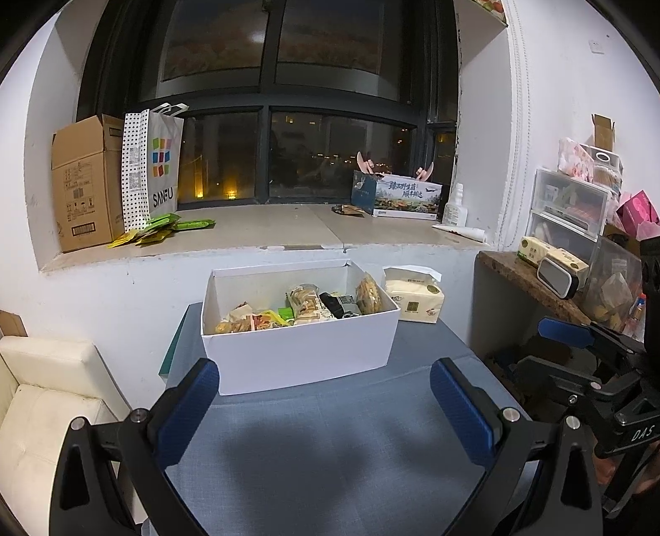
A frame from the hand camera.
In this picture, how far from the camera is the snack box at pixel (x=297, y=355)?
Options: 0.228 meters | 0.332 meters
0.332 meters
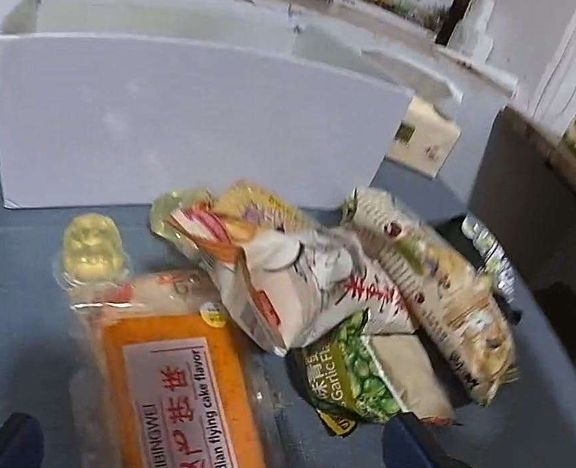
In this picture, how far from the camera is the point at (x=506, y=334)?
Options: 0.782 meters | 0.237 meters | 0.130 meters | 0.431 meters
0.237 meters
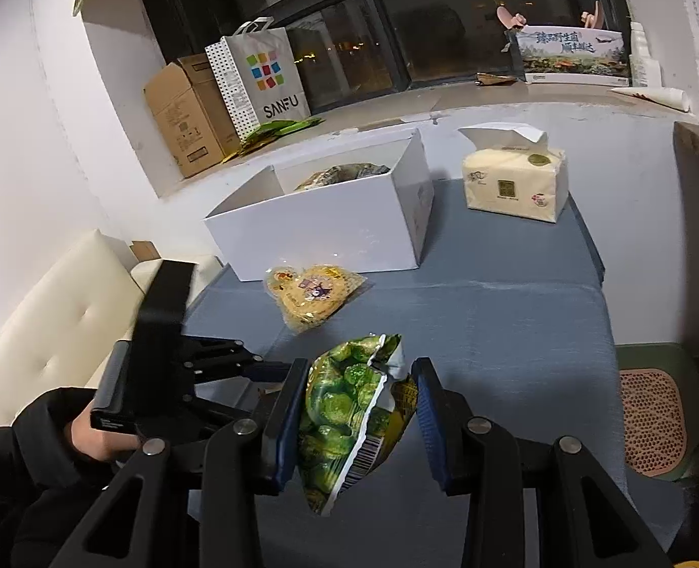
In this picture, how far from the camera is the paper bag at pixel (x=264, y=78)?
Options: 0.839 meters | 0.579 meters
0.839 meters
